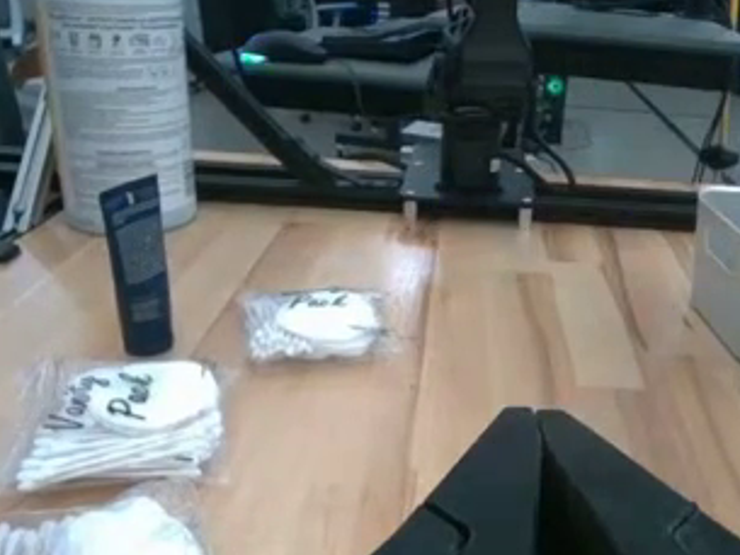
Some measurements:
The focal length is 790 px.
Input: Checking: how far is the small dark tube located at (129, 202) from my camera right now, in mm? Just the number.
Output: 430
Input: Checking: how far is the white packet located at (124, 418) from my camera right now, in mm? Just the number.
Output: 358
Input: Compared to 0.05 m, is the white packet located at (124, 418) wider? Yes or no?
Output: Yes
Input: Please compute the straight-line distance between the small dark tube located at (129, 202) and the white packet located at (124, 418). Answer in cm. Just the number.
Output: 13.3
